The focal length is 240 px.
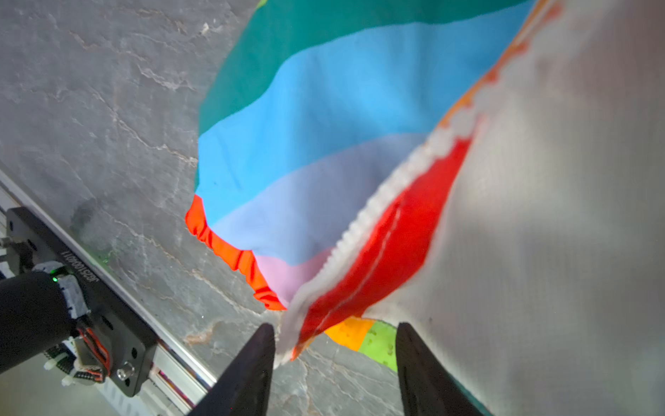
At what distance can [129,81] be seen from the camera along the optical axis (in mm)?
154

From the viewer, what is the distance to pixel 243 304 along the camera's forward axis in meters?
0.154

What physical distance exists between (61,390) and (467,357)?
42.2 centimetres

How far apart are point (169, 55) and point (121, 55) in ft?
0.145

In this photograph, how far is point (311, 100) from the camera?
7.7 centimetres

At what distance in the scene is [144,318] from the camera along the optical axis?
0.199m

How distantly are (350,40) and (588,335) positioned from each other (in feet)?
0.439

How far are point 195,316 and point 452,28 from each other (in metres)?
0.213

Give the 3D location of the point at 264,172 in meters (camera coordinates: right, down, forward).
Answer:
(-0.025, -0.012, 0.087)

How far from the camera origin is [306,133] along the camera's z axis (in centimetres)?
7.9

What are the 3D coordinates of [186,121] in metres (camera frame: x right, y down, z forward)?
(-0.088, -0.049, 0.143)

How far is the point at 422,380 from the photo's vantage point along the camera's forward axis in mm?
69

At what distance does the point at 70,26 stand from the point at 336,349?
10.59 inches

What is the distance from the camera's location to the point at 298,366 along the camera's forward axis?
5.80 inches

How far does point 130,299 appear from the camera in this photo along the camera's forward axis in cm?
20.1

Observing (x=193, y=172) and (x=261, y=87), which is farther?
(x=193, y=172)

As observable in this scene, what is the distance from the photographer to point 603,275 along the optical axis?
0.280ft

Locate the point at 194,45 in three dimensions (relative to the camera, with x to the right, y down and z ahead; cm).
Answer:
(-7.7, -8.5, 13.1)

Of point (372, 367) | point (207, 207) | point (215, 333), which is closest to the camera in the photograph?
point (207, 207)

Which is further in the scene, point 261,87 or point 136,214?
point 136,214

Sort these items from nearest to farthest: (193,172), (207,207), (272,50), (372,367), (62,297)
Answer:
1. (272,50)
2. (207,207)
3. (372,367)
4. (193,172)
5. (62,297)

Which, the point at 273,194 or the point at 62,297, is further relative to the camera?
the point at 62,297

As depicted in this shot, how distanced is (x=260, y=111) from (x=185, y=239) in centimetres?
11.9
